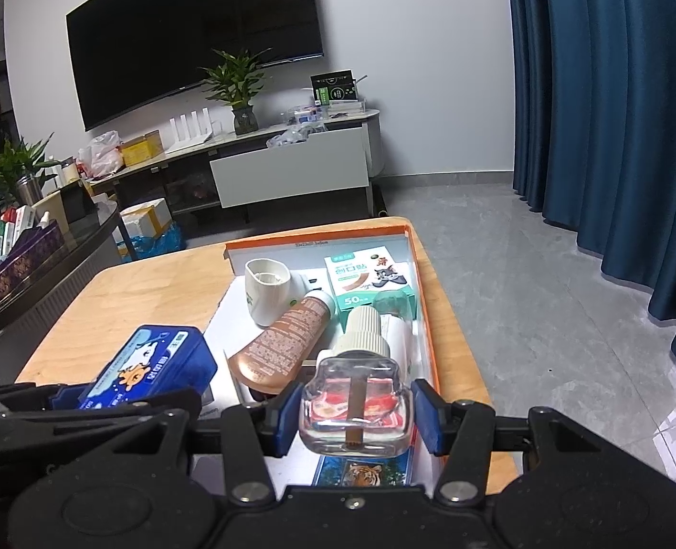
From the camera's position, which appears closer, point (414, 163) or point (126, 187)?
point (126, 187)

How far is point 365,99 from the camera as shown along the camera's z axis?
1.516 m

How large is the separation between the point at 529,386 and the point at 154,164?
1572 mm

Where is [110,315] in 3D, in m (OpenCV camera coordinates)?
(-0.343, 0.054, 0.450)

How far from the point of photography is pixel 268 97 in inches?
60.11

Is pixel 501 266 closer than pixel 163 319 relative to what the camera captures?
No

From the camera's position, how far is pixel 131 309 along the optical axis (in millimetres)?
454

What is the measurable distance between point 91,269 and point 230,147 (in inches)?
33.32

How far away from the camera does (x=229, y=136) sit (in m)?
1.456

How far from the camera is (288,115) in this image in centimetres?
141.9

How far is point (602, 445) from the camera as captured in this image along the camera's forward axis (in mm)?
58

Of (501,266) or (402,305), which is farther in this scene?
(501,266)

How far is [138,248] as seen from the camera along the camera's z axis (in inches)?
48.76

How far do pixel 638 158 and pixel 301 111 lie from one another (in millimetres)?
1241

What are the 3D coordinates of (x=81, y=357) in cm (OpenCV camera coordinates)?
(-35.0, 10.4, 37.9)

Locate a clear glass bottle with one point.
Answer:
(355, 403)

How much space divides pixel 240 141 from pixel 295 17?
63.7cm

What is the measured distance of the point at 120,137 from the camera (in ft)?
5.236
